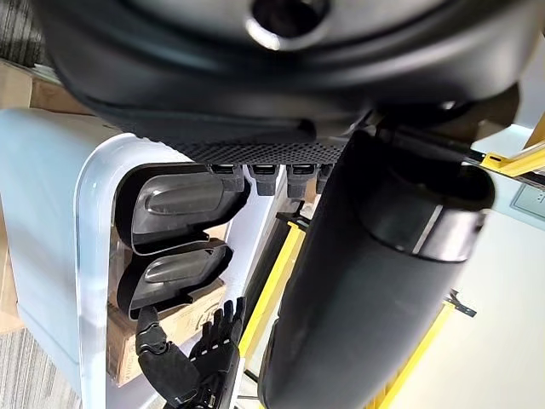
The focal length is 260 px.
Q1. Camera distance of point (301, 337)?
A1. The camera's distance to point (301, 337) comes out to 0.078m.

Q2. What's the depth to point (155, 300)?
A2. The range from the camera to point (155, 300) is 0.483m.

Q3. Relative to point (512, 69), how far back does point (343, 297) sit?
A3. Depth-wise, point (343, 297) exceeds point (512, 69) by 0.024m.

